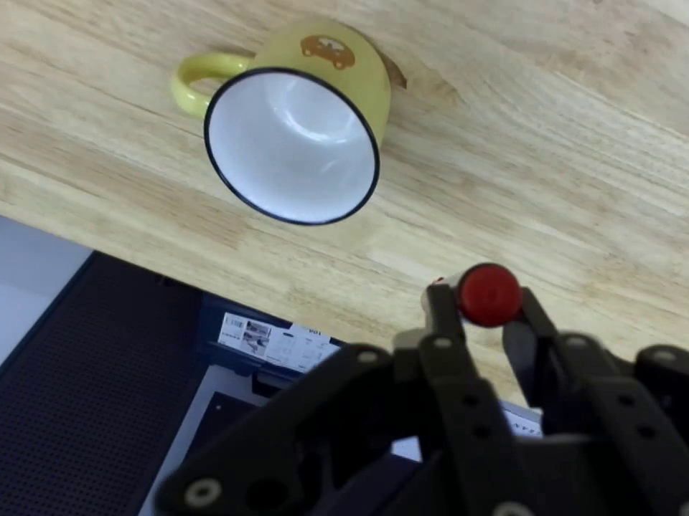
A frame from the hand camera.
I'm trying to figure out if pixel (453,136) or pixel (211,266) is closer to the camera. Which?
Of pixel (453,136) and pixel (211,266), the lower depth value goes to pixel (453,136).
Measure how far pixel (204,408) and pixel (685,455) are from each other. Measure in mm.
Measured point to point, pixel (204,408) and pixel (685,455) are 1095 millimeters apart.
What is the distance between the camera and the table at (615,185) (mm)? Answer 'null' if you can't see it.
The table at (615,185) lies at roughly 353 millimeters from the camera.
